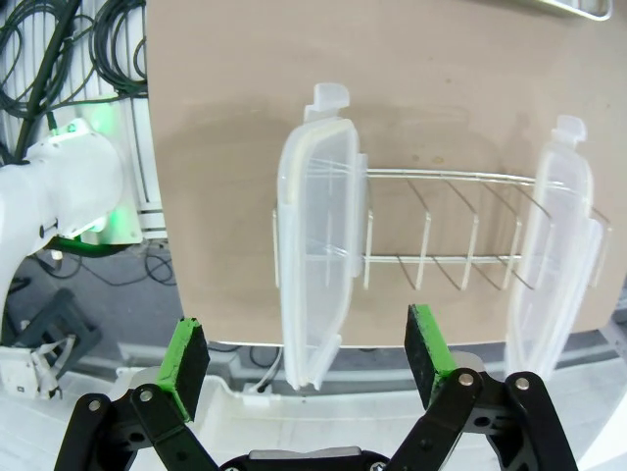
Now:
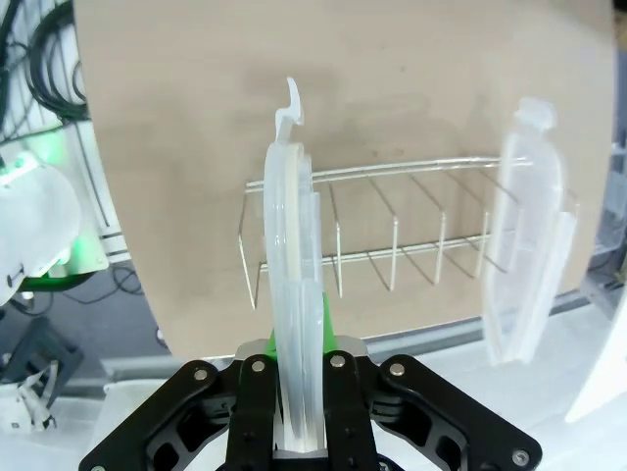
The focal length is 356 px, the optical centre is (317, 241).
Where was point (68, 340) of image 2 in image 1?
[89, 317]
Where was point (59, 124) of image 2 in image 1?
[115, 96]
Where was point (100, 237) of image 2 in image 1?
[138, 212]
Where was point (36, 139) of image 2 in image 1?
[90, 107]
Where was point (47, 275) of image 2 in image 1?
[79, 238]
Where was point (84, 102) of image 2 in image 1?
[143, 79]
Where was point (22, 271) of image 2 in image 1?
[55, 225]
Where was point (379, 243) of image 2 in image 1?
[410, 249]
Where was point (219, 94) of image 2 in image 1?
[273, 82]
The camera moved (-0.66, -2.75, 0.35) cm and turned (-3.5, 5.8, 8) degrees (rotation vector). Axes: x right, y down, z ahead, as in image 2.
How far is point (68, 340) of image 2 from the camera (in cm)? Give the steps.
Match in image 1: (89, 317)
Lens distortion: too large to triangulate
Estimated depth ≈ 153.5 cm
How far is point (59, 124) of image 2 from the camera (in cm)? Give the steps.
Match in image 1: (115, 96)
Lens distortion: too large to triangulate
Estimated depth ≈ 39.1 cm
